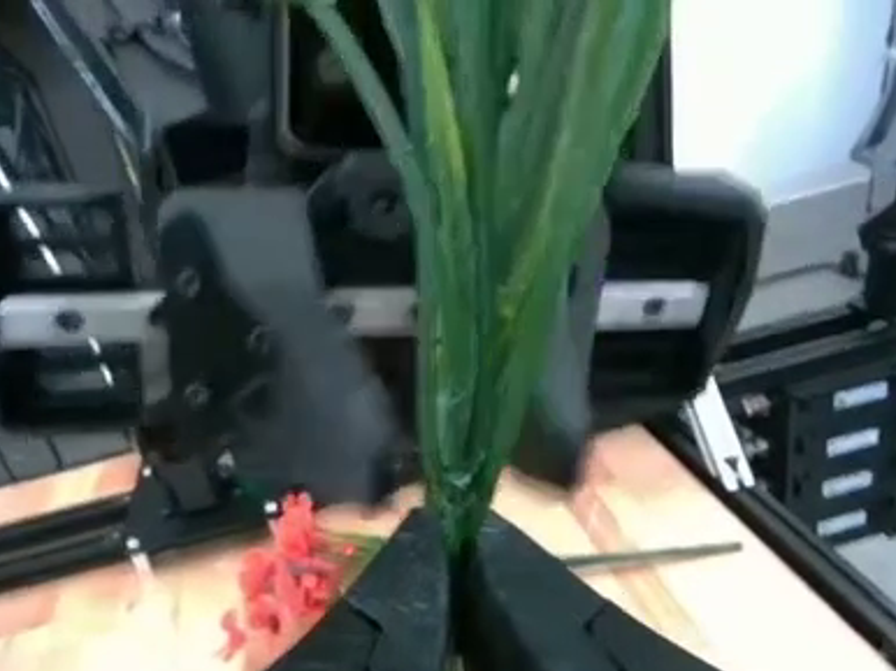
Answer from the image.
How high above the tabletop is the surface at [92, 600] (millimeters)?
Its height is 0 mm.
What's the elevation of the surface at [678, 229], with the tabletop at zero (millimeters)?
It's 271 mm up.
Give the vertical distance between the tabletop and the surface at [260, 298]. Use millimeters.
Its height is 283 mm.
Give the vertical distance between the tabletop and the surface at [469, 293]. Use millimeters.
It's 294 mm up.
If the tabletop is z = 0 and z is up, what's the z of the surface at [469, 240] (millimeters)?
Its height is 300 mm.
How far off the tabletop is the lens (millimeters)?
The camera is at 324 mm.
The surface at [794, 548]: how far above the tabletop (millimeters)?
It's 0 mm up.
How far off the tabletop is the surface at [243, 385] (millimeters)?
It's 264 mm up.
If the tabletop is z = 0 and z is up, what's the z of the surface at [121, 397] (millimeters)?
It's 260 mm up.
